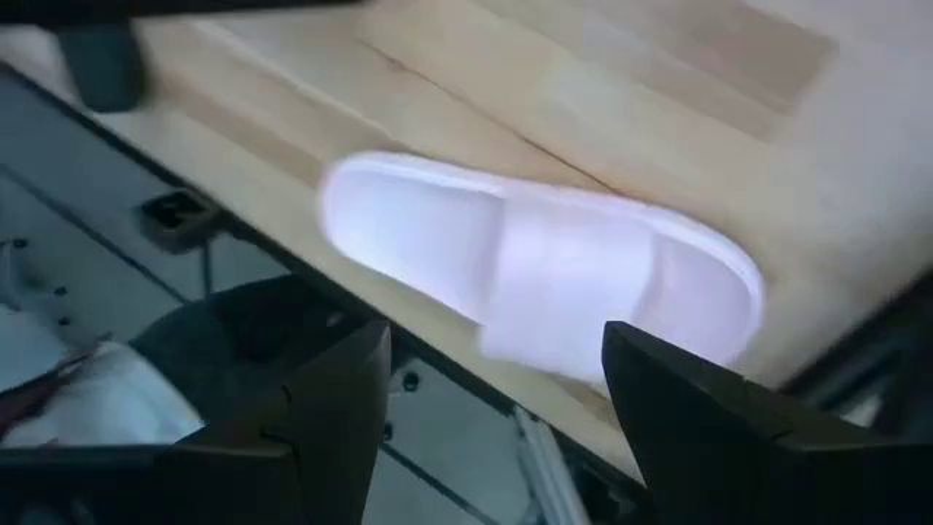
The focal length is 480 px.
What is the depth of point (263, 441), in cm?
5.8
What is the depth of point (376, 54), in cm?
27.9
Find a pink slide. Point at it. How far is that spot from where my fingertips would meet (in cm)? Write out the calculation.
Where the fingertips would meet: at (511, 342), depth ≈ 10.9 cm
Pink slide: at (548, 260), depth ≈ 26.8 cm
Ahead = object depth - fingertip depth = 26.8 - 10.9 = 15.9 cm
Right of the fingertips ≈ 3.7 cm
Down from the fingertips ≈ -1.9 cm
Total distance = sqrt(ahead^2 + right^2 + down^2) = sqrt(15.9^2 + 3.7^2 + (-1.9)^2) = 16.4 cm
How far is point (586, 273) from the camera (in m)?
0.263
